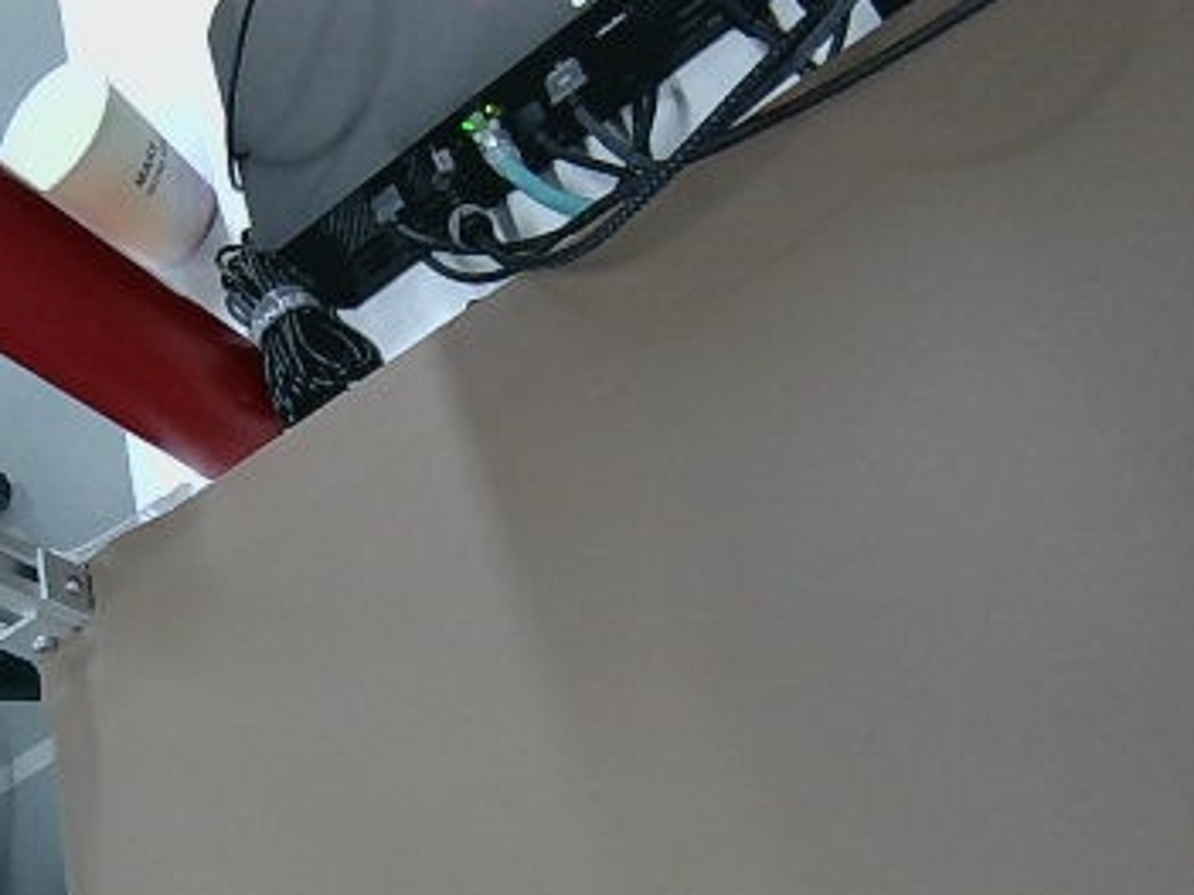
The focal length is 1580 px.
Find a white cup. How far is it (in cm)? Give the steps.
Location: (83, 144)
Edge pixels: (25, 96), (203, 239)
Apparent size = sqrt((203 - 25)^2 + (239 - 96)^2) = 228 px
Actual size: about 11.0 cm
Distance from the camera = focal length * actual size / apparent size = 1580 * 11.0 / 228 = 76.2 cm
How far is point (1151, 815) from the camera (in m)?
0.386
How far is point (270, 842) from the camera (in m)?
0.553
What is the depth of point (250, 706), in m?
0.581
